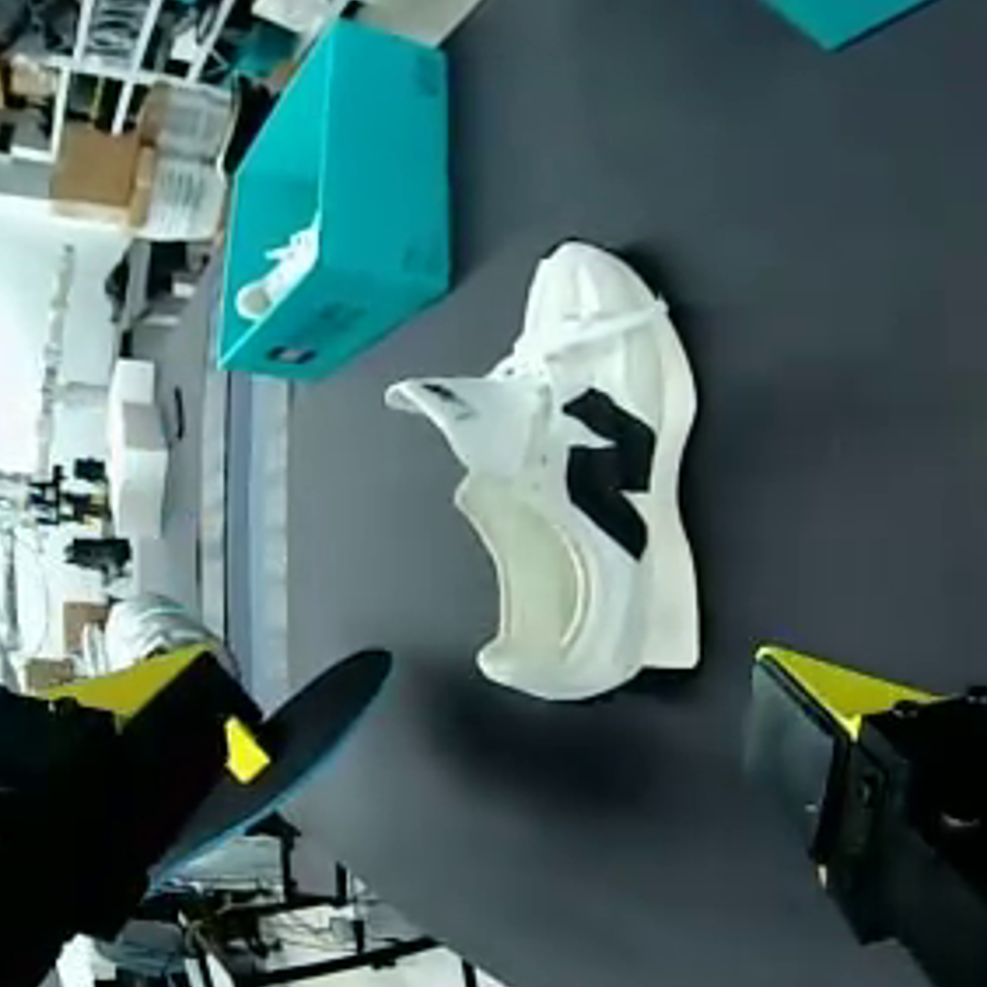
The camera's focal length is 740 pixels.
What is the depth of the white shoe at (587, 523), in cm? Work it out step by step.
Actual size ≈ 20.9 cm
Endpoints: (522, 337), (639, 670)
Size in the image = √((639 − 522)² + (670 − 337)²) = 353 px
Depth = focal length × actual size / size in the image = 740 × 20.9 / 353 = 43.8 cm
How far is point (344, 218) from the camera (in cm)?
64.8
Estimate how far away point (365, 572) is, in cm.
79.8
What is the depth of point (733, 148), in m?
0.426
